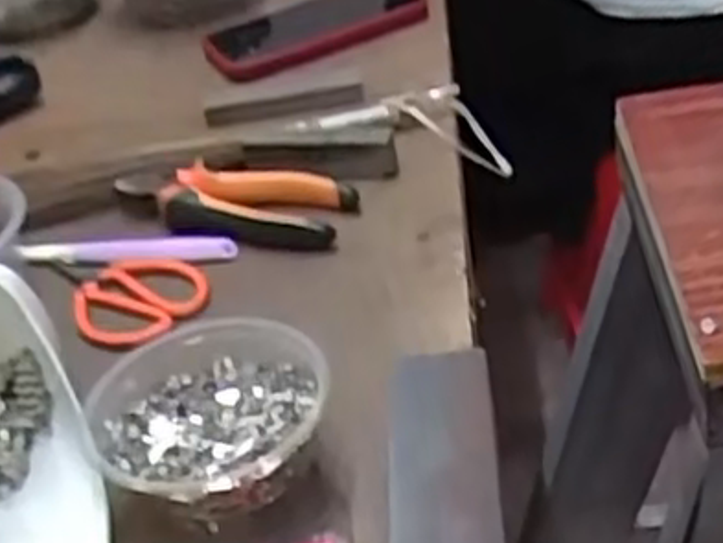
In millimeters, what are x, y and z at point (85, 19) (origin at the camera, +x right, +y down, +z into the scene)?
(-232, -214, 1037)

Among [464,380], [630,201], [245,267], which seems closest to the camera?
[464,380]

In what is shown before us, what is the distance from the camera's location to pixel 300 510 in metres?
0.514

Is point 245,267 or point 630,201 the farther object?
point 630,201

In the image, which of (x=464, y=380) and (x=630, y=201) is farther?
(x=630, y=201)

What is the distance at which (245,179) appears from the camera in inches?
28.71

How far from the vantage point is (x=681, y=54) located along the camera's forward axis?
1240 mm

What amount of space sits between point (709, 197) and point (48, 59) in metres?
0.546

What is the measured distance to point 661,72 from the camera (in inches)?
49.40

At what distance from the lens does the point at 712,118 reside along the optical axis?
0.799 metres

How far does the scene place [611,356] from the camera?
37.20 inches

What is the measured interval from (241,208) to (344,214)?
62 millimetres

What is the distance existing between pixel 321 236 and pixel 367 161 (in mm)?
75

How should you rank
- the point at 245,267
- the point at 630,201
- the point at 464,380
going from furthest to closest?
1. the point at 630,201
2. the point at 245,267
3. the point at 464,380

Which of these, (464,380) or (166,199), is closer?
(464,380)

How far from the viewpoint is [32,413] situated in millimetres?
580

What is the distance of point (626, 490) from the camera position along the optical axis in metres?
1.061

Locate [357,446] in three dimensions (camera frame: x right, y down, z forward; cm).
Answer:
(-0.1, 8.1, 53.3)

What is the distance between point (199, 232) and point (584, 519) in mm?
558

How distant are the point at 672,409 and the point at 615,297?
6.22 inches

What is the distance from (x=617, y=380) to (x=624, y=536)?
0.244m

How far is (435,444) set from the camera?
52.2 cm

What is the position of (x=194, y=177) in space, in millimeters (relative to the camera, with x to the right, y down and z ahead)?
(-101, -57, 735)
